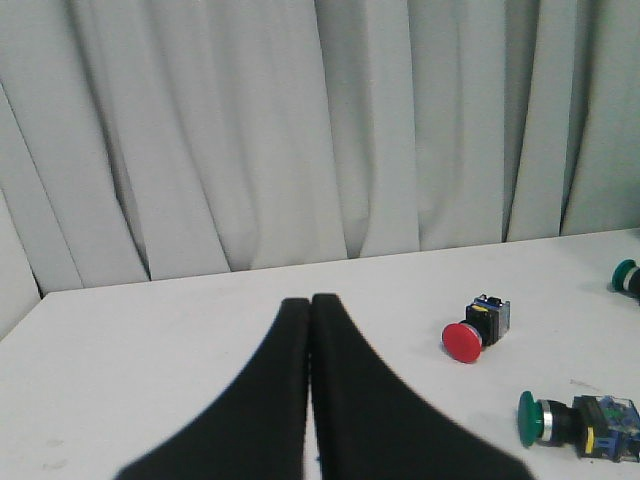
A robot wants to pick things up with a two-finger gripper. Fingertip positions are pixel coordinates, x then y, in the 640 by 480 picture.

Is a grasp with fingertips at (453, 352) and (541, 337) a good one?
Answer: No

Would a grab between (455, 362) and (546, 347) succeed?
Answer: No

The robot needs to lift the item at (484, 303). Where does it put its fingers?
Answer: [[459, 321], [507, 340]]

